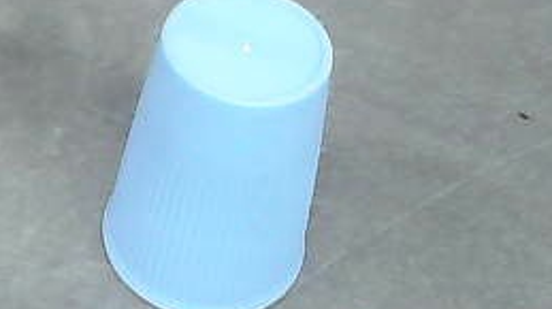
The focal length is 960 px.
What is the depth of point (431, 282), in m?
0.396
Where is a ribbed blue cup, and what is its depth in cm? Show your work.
Pixel: (205, 216)
Endpoints: (129, 138), (316, 167)
Apparent size = √((316 - 129)² + (167 - 138)²) = 189 px
Physical size ≈ 6.8 cm
Depth = focal length · physical size / apparent size = 960 · 6.8 / 189 = 34.5 cm
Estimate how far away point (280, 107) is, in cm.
30.7
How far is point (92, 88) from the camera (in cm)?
44.7
